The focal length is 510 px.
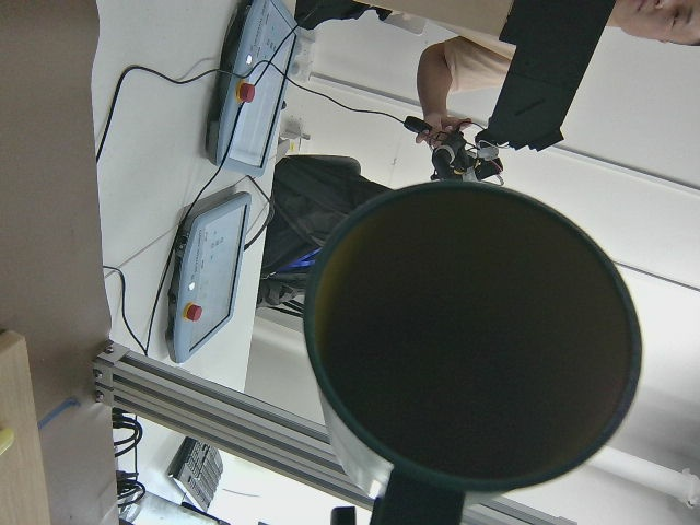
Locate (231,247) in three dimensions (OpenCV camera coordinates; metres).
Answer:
(-0.241, -0.036, 1.027)

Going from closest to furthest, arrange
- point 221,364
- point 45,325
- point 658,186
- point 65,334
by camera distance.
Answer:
point 45,325, point 65,334, point 221,364, point 658,186

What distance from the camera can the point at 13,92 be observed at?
0.336 metres

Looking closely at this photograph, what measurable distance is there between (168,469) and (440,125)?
3.377 feet

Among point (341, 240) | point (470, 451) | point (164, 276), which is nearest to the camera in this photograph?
point (341, 240)

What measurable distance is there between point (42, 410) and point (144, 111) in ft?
1.260

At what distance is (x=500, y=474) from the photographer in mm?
151

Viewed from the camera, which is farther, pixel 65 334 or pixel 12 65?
pixel 65 334

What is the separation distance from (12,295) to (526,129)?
2.714ft

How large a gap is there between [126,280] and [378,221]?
27.47 inches

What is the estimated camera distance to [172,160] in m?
0.758

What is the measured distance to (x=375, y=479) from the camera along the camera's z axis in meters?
0.118

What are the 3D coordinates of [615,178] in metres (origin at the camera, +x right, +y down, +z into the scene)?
(1.099, -0.360, 2.111)

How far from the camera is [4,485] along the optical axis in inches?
17.06

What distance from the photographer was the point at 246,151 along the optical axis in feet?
3.061

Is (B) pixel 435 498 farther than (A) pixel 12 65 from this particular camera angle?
No

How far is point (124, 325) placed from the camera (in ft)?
2.548

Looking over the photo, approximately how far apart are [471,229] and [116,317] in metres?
0.724

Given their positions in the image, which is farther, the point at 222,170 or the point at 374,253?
the point at 222,170

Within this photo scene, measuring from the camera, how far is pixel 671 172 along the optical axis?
80.19 inches

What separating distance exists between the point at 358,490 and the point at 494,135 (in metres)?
0.699

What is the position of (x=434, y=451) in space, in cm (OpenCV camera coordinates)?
(2.9, 6.4, 17.5)

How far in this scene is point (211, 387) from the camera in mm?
530
